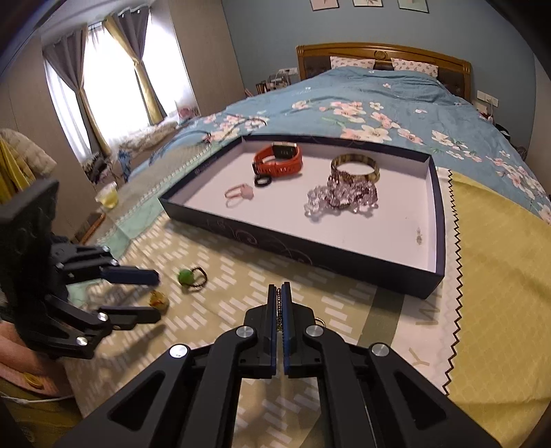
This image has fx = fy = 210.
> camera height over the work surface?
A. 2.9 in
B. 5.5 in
B
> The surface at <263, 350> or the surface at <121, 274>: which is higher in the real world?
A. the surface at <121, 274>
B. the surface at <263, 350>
B
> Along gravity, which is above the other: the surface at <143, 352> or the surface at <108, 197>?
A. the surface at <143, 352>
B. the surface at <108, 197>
B
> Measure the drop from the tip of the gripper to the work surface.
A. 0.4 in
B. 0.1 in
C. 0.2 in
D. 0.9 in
D
